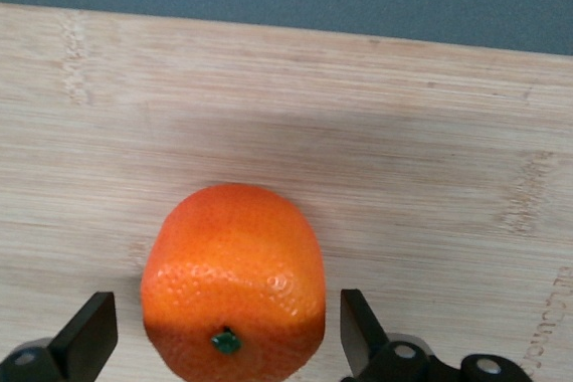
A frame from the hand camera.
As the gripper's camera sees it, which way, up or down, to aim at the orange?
up
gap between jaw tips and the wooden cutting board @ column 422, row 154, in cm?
10.3
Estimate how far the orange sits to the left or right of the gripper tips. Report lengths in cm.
right by 0.4
